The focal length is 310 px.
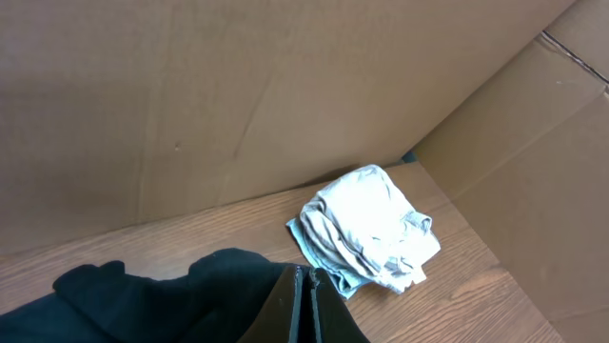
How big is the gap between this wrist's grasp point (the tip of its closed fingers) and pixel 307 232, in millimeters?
550

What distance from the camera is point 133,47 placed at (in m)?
0.276

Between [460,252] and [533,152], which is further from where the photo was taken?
[460,252]

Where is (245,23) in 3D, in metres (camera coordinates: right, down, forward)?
(-0.061, -0.150, 0.309)

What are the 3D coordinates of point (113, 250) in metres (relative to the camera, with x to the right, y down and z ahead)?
(-0.328, 0.133, 0.524)

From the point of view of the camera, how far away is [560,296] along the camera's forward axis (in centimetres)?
76.6

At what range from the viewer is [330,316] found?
0.206 feet

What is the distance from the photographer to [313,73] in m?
0.431

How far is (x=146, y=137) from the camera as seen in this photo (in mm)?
382

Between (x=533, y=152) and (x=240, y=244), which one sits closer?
(x=240, y=244)

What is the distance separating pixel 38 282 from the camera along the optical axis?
0.459 m

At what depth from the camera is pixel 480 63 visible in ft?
2.196

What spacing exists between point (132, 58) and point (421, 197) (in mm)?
834

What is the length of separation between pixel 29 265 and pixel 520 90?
3.439ft

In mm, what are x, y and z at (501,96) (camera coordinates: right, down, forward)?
(505, -195, 789)

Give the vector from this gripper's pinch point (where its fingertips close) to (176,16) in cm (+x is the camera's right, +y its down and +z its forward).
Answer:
(-11.3, -17.1, 17.5)

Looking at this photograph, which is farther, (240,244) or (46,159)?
(240,244)

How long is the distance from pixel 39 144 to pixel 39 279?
0.882 ft

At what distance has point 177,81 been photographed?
0.332 m

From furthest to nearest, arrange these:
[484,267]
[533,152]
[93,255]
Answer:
[484,267]
[533,152]
[93,255]

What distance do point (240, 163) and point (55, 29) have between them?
0.331 metres

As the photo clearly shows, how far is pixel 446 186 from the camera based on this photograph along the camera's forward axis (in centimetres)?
96.7

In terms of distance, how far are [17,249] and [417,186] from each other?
92.3 cm

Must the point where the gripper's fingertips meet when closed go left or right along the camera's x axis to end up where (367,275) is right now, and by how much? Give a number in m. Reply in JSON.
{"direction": "right", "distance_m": 0.120}

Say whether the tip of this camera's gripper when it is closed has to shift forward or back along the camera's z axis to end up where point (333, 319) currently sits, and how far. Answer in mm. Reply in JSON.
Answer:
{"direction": "back", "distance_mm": 33}

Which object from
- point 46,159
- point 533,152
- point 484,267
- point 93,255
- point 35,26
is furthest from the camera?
point 484,267

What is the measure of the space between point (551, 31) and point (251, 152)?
0.715 m
